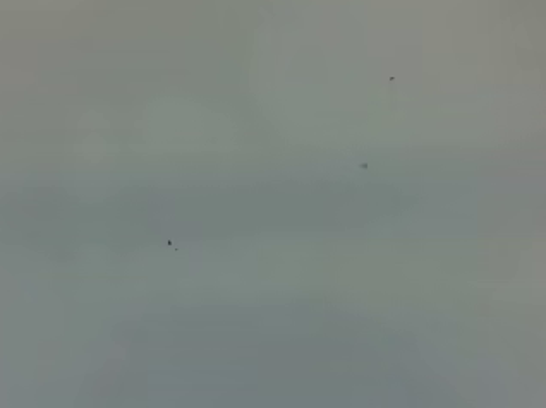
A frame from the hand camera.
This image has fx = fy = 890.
1. distance from the spot at (54,136) to the spot at (52,100), in cm?
approx. 1.7 cm
2. In this image, is the spot at (14,283) over 23 cm away from the camera? Write 1 for yes and 0 for no.
1
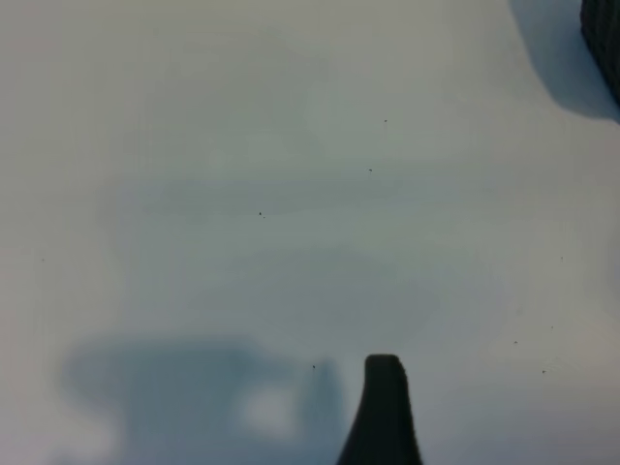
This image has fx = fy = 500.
3. distance from the spot at (102,31) to the spot at (602,363), in cm?
approx. 42.1 cm
4. In this image, is the spot at (14,307) over 70 cm away from the camera? Write 1 for yes and 0 for no.
0
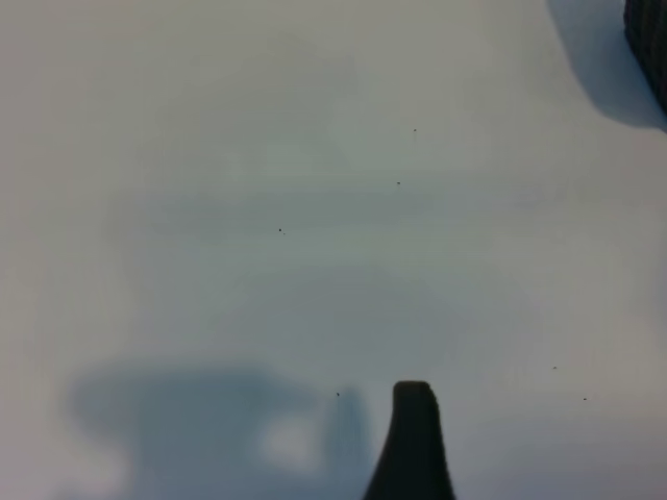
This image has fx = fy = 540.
5. distance from the basket seen at (648,43) to the spot at (610,18), in cm?
approx. 5.1 cm
6. In this image, is the spot at (426,254) over 20 cm away from the camera? Write 1 for yes and 0 for no.
1
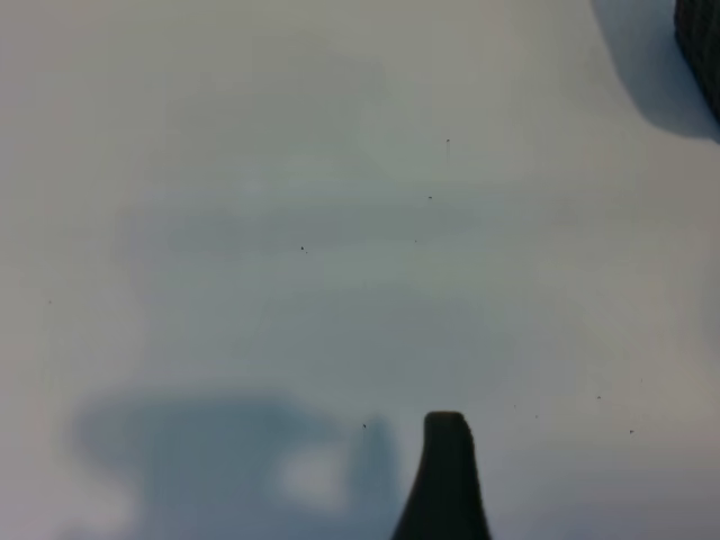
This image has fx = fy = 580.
7. distance from the spot at (266,351) to the spot at (125,191), in cm?
approx. 13.2 cm
8. In this image, is the spot at (209,251) over 10 cm away from the camera? Write 1 for yes and 0 for no.
1
